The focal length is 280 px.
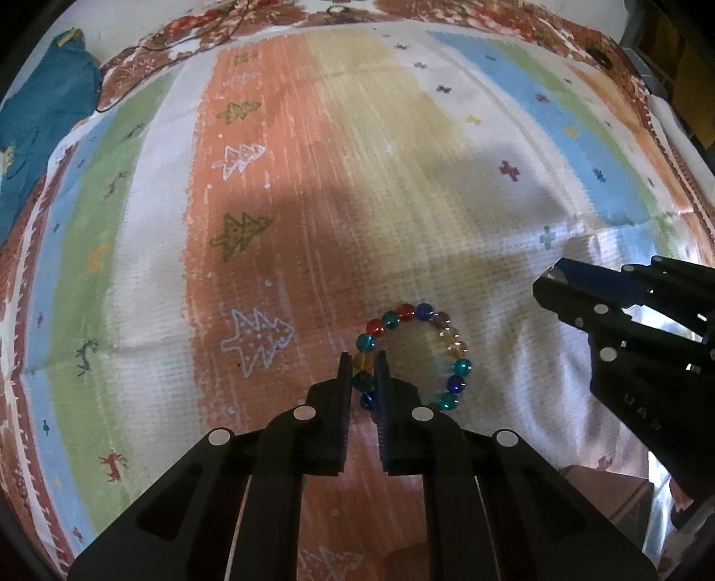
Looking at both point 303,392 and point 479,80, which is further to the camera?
point 479,80

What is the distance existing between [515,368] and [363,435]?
89 mm

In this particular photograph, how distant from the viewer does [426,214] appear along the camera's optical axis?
0.509ft

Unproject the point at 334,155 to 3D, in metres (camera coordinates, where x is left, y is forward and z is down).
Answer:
(0.019, 0.170, -0.096)

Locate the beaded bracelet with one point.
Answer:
(414, 355)

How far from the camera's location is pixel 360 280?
144 millimetres

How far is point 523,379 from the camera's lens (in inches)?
5.10

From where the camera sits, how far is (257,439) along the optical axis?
66 millimetres

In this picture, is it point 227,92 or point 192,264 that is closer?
point 192,264

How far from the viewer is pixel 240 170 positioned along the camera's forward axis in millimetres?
166

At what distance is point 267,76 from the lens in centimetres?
20.6

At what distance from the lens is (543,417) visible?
123 mm

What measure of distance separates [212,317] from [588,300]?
19.0cm

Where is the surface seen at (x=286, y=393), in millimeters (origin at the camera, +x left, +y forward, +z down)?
(38, 128, 49)

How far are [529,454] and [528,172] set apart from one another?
20.0 centimetres

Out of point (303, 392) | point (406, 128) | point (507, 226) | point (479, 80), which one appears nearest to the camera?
point (303, 392)

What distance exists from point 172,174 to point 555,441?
0.329 metres

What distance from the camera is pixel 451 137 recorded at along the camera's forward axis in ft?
0.580
